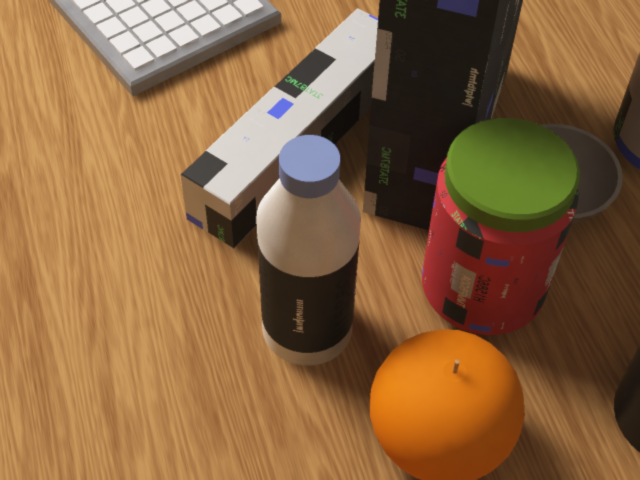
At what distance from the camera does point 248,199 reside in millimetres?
660

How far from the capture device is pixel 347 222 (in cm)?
54.4

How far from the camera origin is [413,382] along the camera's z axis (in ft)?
1.78

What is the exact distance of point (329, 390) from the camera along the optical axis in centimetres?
62.1

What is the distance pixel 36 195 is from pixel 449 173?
290 mm

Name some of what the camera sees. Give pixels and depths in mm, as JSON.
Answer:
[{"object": "box", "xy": [277, 118], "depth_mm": 683}, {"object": "bottle", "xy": [308, 254], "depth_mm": 541}]

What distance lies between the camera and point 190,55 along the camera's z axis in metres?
0.76

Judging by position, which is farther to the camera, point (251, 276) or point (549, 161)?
point (251, 276)

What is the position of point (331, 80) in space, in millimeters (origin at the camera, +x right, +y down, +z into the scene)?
(8, -106, 703)

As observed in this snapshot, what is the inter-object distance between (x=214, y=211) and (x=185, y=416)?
0.426 feet

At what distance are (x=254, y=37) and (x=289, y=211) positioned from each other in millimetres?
298

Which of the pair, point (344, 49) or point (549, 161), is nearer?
point (549, 161)

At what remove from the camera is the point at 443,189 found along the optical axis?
58.1 centimetres

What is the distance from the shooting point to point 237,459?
59.5 cm

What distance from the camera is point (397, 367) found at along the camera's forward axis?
555mm

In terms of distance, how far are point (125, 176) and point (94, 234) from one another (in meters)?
0.05

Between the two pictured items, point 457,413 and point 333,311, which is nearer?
point 457,413

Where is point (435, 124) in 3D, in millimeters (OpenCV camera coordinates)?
(66, -66, 611)
